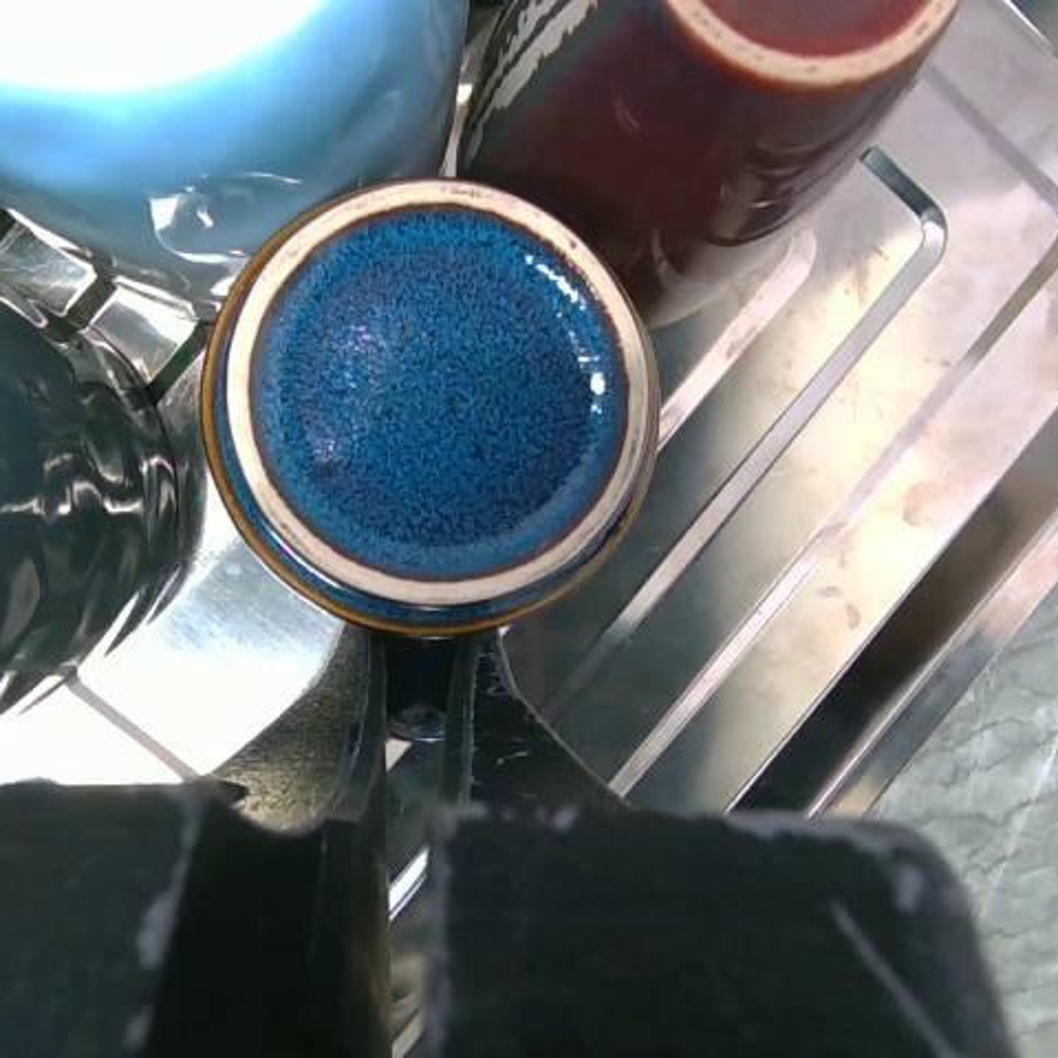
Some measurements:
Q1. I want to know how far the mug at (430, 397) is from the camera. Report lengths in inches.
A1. Relative to the camera, the mug at (430, 397) sits at a depth of 3.9 in.

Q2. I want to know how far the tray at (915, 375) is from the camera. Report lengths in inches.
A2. Relative to the camera, the tray at (915, 375) sits at a depth of 7.5 in.

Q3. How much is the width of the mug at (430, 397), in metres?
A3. The true width of the mug at (430, 397) is 0.053 m.

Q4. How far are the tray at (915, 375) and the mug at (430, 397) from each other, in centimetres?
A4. Measured in 3D, the distance from the tray at (915, 375) to the mug at (430, 397) is 14.0 cm.

